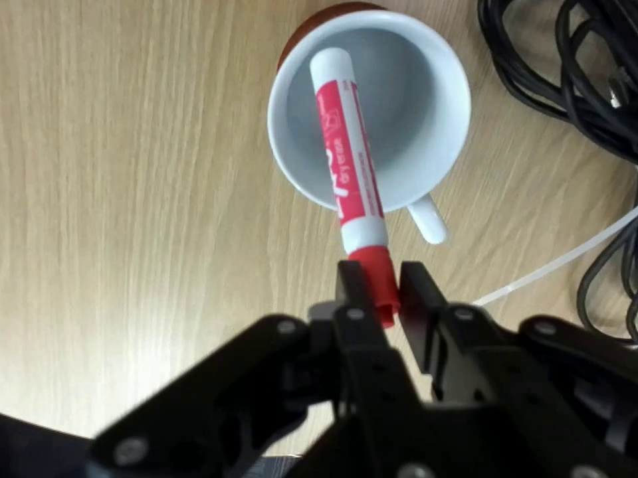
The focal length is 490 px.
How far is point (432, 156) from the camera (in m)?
0.25
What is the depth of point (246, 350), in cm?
11.1
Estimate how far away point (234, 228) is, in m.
0.36
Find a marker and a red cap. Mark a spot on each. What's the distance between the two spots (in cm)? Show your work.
Marker: pixel (352, 159), depth ≈ 18.7 cm
Red cap: pixel (372, 263), depth ≈ 16.9 cm
Difference in the image plane ≈ 3.9 cm
Depth difference = 18.7 - 16.9 = 1.8 cm
Distance = √(difference in the image plane² + depth difference²) = √(3.9² + 1.8²) = 4.3 cm
